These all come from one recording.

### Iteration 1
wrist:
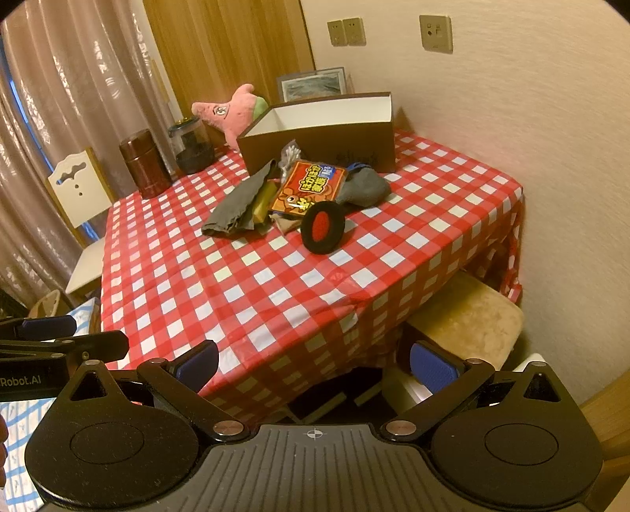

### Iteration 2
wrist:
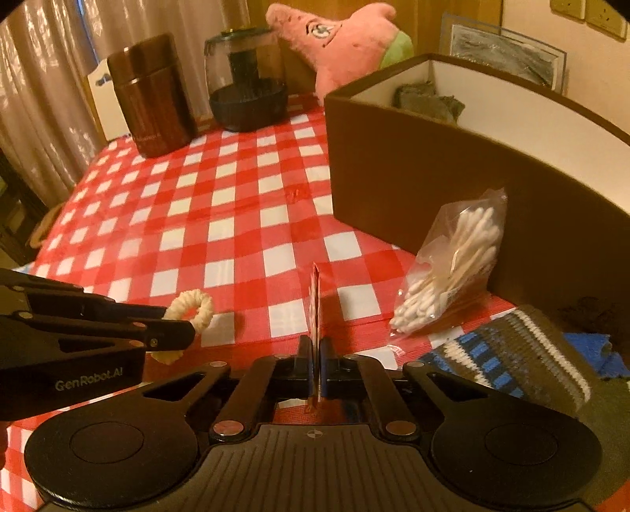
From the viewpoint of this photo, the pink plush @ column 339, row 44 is 326 millimeters away.
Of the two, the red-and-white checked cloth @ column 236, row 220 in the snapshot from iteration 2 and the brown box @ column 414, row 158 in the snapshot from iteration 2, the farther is the red-and-white checked cloth.
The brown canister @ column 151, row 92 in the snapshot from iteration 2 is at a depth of 318 millimeters.
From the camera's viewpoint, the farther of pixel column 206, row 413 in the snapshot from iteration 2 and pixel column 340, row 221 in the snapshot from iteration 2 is pixel column 340, row 221 in the snapshot from iteration 2.
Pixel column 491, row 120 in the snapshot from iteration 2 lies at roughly 294 millimeters from the camera.
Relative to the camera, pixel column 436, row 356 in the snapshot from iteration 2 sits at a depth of 158 millimeters.
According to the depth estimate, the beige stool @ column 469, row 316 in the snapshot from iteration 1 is 540 millimeters from the camera.
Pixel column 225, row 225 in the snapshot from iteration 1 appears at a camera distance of 504 millimeters.
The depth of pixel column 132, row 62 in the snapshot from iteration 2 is 273 millimeters.
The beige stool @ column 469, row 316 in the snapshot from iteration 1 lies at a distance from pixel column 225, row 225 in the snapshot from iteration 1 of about 505 millimeters.
